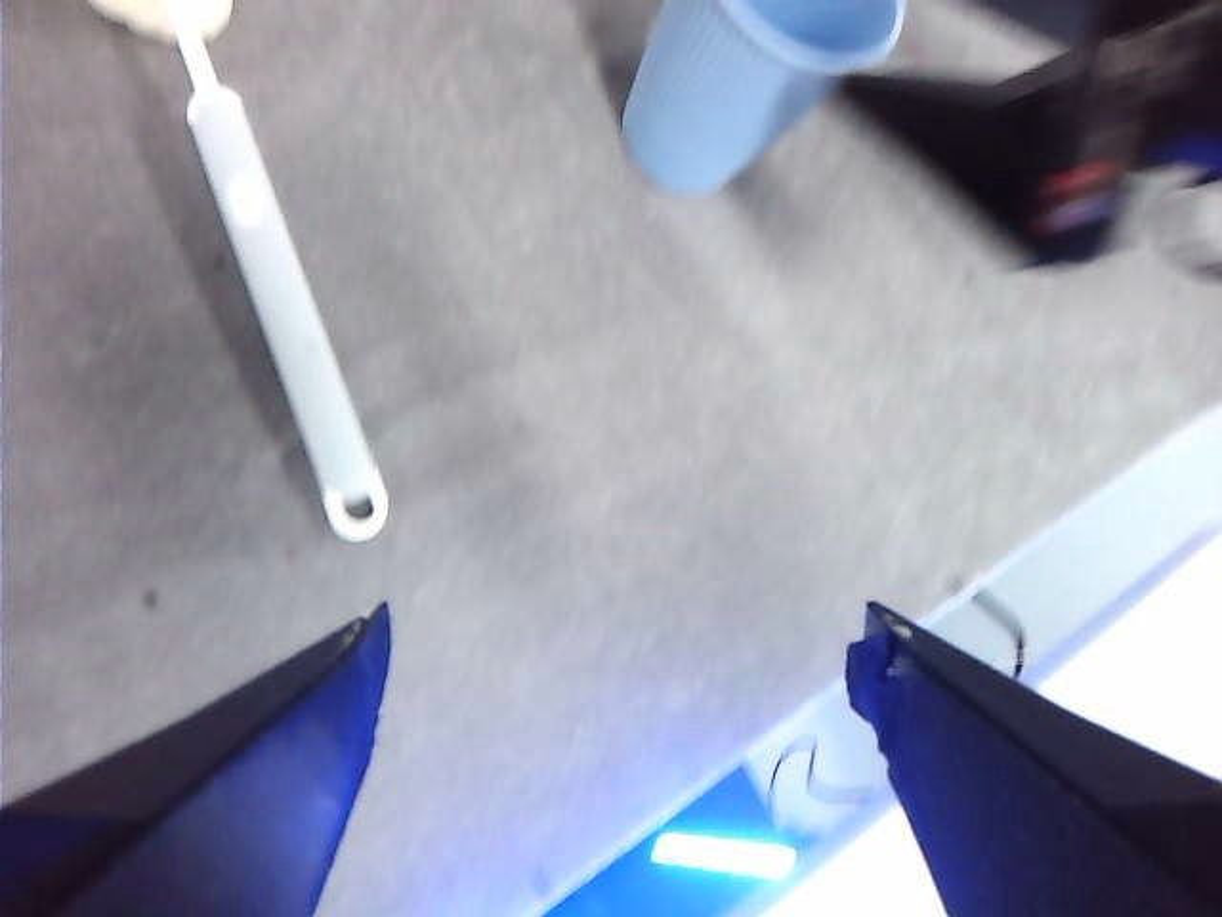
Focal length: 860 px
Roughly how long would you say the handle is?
About 17.7 cm.
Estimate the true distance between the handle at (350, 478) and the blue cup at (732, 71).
About 19.9 cm.
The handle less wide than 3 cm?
Yes.
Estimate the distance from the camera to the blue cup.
About 31.5 cm.
